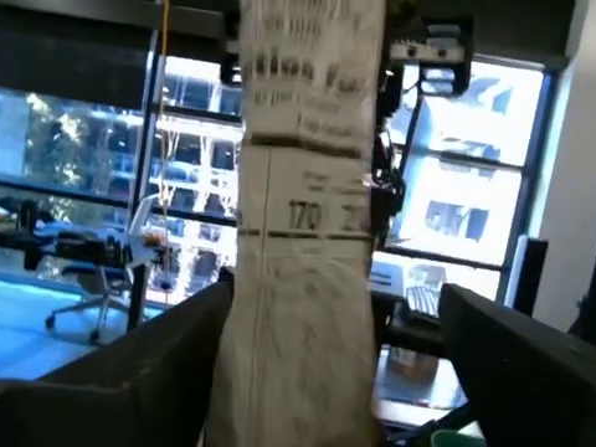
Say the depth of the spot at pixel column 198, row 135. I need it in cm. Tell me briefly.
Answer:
Estimated at 351 centimetres.
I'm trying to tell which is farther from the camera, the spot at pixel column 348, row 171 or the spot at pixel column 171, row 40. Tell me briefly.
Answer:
I'd go with the spot at pixel column 171, row 40.
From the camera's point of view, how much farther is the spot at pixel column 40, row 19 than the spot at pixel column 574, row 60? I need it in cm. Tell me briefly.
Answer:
51 centimetres more distance.
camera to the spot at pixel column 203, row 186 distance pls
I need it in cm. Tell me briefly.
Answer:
Around 353 centimetres.
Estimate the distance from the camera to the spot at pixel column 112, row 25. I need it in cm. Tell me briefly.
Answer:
That's 341 centimetres.
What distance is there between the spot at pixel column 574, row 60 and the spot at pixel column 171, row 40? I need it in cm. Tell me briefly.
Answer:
I'd say 316 centimetres.
